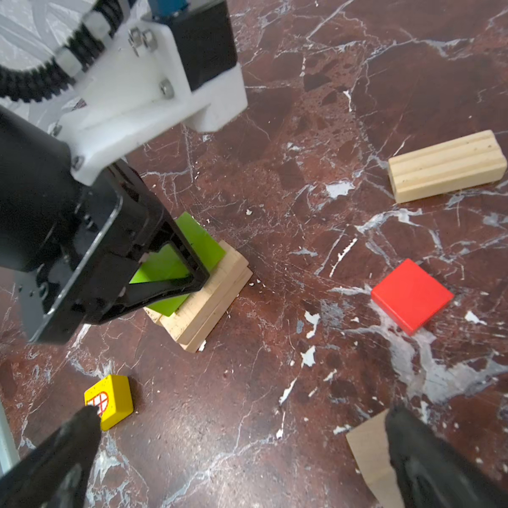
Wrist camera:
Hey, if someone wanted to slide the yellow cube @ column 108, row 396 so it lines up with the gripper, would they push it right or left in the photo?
Right.
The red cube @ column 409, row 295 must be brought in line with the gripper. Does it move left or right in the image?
Left.
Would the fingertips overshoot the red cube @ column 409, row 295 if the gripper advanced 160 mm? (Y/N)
Y.
